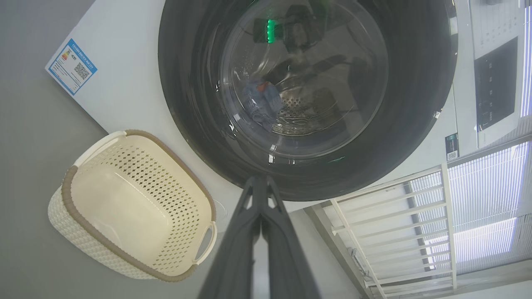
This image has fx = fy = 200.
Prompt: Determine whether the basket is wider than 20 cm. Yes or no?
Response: yes

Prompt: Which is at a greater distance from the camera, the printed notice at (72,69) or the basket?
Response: the basket

